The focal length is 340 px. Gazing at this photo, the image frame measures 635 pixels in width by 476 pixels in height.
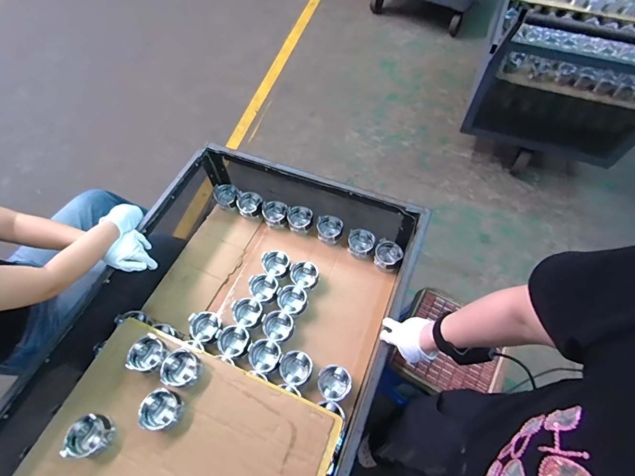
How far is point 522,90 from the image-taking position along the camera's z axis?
1548 mm

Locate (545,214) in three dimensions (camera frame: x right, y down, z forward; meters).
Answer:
(1.176, -0.120, 1.765)

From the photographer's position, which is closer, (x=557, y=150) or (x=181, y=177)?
(x=181, y=177)

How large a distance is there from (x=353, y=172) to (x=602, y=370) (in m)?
1.860

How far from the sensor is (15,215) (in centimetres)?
86.4

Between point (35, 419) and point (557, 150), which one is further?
point (557, 150)

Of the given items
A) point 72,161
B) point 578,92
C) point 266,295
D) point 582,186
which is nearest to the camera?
point 266,295

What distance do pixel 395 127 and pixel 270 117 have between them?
77.6 cm

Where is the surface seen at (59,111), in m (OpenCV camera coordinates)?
(-1.699, -0.837, 2.255)

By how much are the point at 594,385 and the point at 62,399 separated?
1.160 m

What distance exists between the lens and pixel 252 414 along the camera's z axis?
83.3 centimetres

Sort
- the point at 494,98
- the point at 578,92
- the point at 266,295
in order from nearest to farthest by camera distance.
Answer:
the point at 266,295, the point at 578,92, the point at 494,98

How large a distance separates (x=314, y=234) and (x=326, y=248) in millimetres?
79

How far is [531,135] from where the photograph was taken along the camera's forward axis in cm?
172.2

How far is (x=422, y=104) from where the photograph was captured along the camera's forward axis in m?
2.241

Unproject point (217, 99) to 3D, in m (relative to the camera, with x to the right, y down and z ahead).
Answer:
(-0.683, -0.951, 2.341)

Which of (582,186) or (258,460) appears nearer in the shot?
(258,460)

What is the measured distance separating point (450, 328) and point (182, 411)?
0.669 m

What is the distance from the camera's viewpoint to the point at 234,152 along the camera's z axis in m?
1.101

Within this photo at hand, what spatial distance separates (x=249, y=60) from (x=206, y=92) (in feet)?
1.456

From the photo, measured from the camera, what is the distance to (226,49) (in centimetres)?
251.4

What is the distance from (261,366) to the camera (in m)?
0.932

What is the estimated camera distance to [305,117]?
215.2 centimetres
